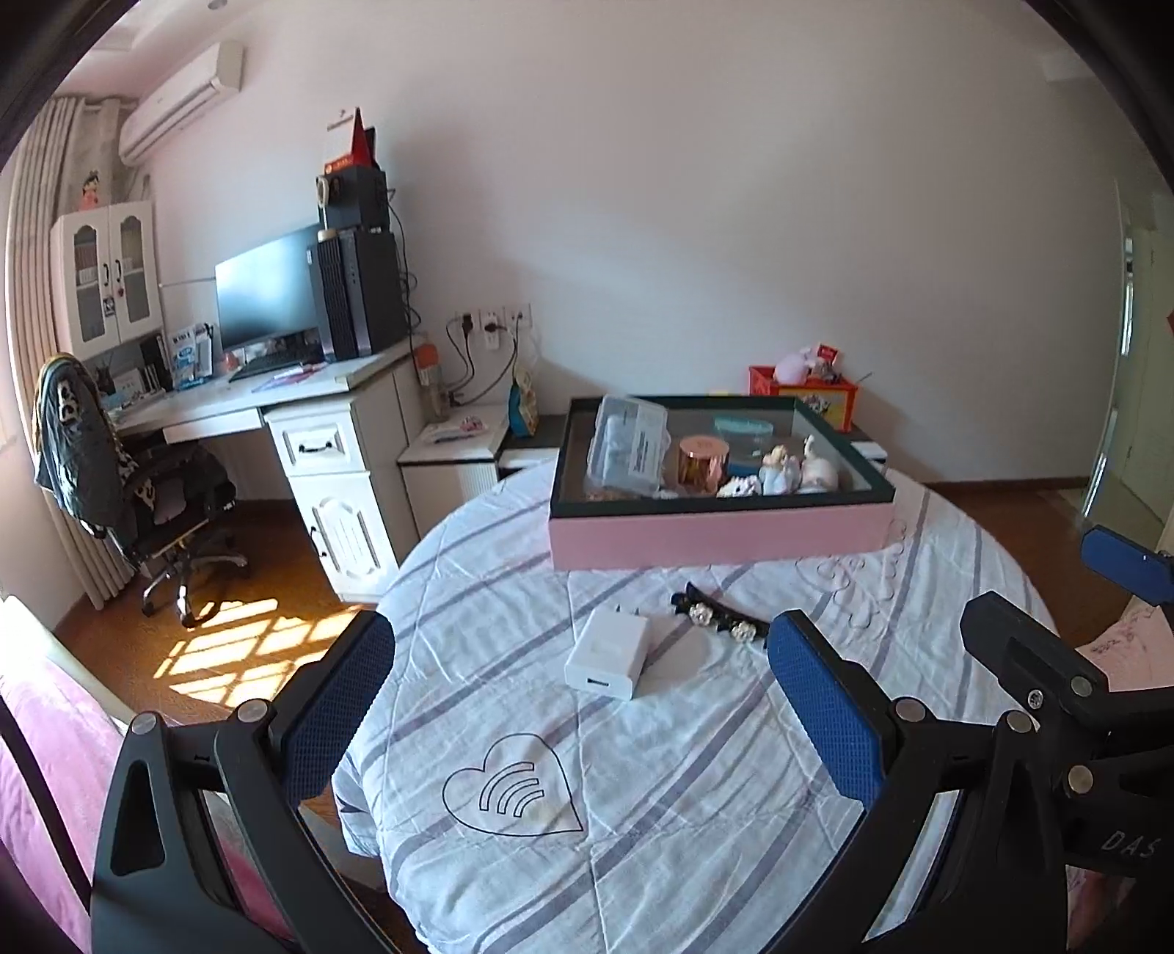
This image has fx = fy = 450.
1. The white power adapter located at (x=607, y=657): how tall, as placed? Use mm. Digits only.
19
